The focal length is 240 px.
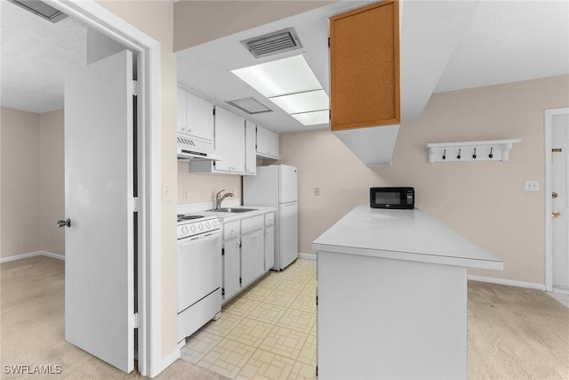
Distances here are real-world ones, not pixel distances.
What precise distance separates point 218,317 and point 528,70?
4059mm

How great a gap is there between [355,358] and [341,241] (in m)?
0.51

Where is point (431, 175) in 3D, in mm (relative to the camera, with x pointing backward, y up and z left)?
(-3221, 189, -1959)

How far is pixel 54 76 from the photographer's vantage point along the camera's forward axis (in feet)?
9.39

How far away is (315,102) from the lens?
2.95 metres

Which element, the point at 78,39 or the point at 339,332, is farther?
the point at 78,39

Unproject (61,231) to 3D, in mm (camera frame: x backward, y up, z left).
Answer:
(-4012, -693, 3693)

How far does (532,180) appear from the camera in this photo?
9.18ft

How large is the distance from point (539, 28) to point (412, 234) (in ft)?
6.86

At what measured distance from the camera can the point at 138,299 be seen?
158cm

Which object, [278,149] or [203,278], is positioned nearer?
[203,278]

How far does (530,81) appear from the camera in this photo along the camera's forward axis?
2.79m

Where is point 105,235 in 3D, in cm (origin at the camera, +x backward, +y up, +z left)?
(-160, -30, 119)

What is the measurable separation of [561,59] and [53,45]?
4.80 m

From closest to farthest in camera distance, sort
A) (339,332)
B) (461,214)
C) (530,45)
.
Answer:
(339,332) < (530,45) < (461,214)

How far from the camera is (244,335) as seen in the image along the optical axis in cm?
198

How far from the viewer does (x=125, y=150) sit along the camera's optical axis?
5.00ft

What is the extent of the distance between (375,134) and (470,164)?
2383 mm

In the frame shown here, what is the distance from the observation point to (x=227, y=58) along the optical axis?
1850 millimetres

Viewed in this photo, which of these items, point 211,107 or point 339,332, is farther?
point 211,107

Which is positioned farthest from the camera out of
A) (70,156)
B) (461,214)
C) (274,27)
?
(461,214)

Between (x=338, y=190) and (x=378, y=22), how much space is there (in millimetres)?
2800

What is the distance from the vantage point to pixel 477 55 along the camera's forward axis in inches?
90.5
